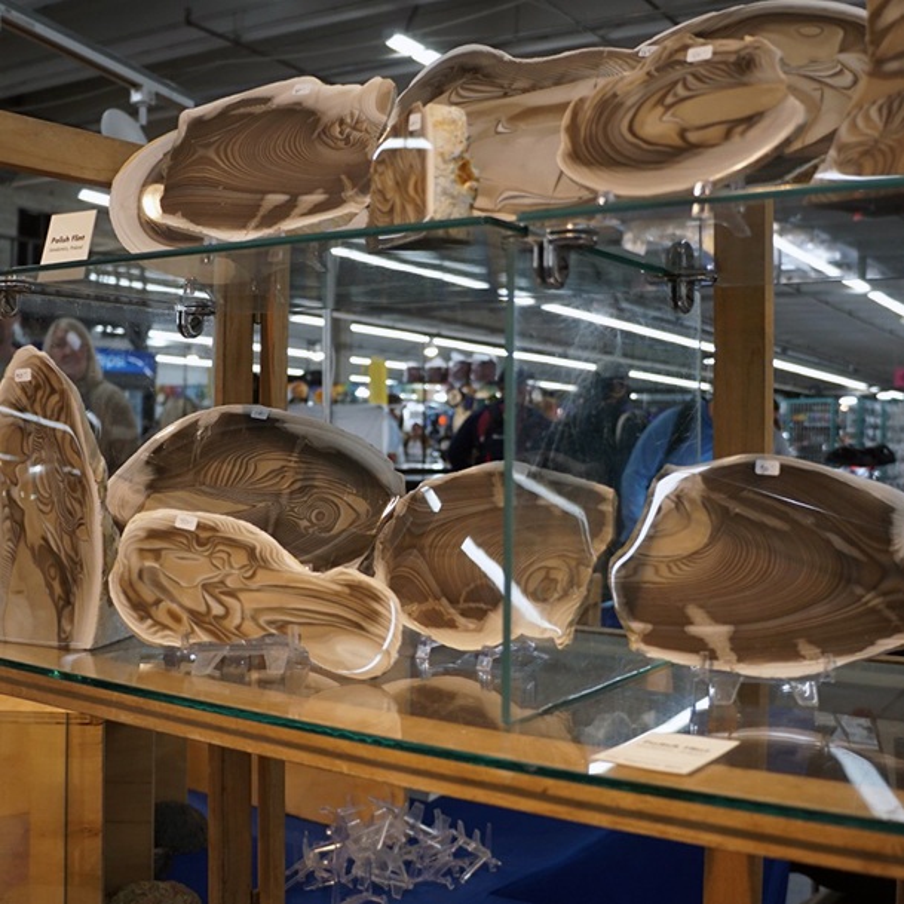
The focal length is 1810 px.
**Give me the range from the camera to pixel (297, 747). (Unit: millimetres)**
Approx. 1153 millimetres.

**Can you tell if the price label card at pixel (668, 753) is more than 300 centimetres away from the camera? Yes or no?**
No.

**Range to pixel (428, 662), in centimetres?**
Approx. 126.2 centimetres.

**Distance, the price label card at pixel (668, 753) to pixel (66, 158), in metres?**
Approx. 0.735 metres.

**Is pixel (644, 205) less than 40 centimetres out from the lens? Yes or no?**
No.

